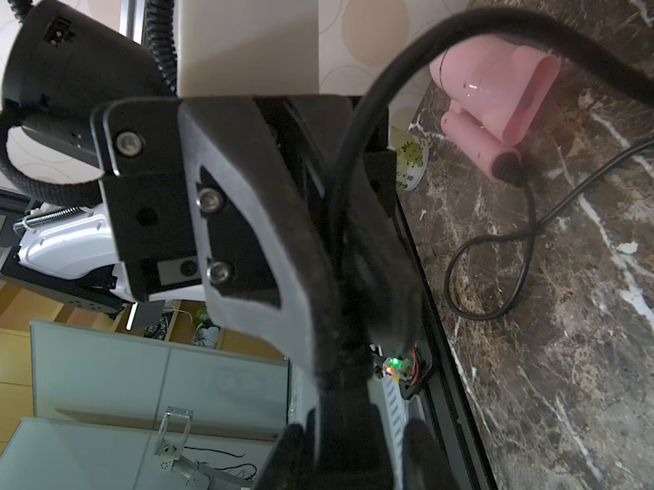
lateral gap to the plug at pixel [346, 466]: 2 mm left
